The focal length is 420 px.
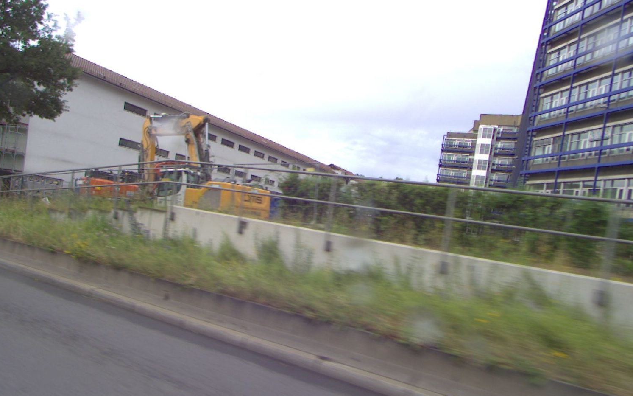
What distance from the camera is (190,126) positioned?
19.9m

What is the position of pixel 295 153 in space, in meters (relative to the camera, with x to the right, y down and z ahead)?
(-3.96, -7.72, 76.84)

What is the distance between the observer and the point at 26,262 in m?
8.34

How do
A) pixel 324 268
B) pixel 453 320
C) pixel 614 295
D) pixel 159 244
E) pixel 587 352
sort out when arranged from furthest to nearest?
pixel 159 244, pixel 324 268, pixel 614 295, pixel 453 320, pixel 587 352

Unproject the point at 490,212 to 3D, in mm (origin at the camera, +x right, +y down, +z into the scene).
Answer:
(4521, 376, 11239)

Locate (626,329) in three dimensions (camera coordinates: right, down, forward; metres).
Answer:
(3.89, 1.60, 5.42)

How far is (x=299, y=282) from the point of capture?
6574 mm

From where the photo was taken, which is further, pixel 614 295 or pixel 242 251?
pixel 242 251

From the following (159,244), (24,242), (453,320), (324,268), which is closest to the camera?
(453,320)

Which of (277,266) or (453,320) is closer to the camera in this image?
(453,320)

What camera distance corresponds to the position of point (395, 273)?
6.70m

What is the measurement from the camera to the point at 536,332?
4.98 m

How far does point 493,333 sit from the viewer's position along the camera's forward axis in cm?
493

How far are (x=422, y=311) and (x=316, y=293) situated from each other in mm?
1511

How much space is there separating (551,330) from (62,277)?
771 cm

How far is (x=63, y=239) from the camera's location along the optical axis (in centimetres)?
847

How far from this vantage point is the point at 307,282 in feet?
21.5

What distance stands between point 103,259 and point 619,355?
7.81 m

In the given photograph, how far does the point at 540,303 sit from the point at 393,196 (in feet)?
21.0

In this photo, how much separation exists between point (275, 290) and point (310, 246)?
1864 millimetres

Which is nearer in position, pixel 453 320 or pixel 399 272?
pixel 453 320

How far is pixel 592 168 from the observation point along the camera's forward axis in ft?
110

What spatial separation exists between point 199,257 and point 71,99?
1334 inches
